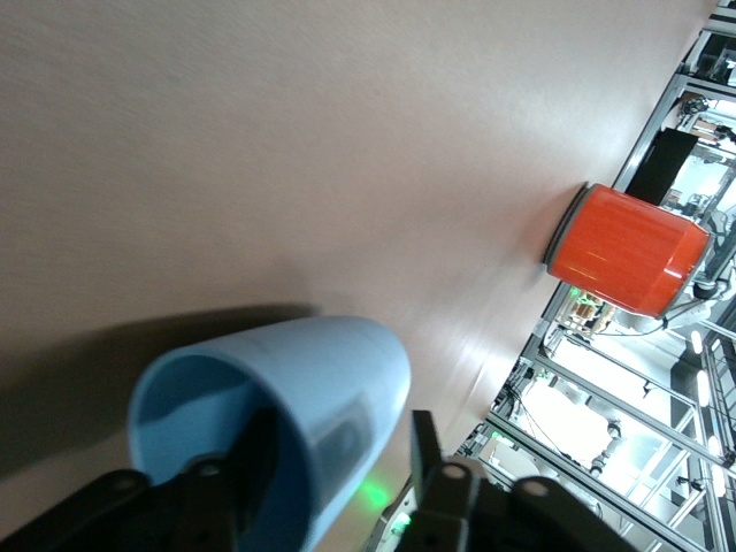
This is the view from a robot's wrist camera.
Is the gap between the camera and the point at (282, 156) smaller than 30 centimetres? Answer yes or no.
Yes
Find any cup and give the pixel.
(289, 415)
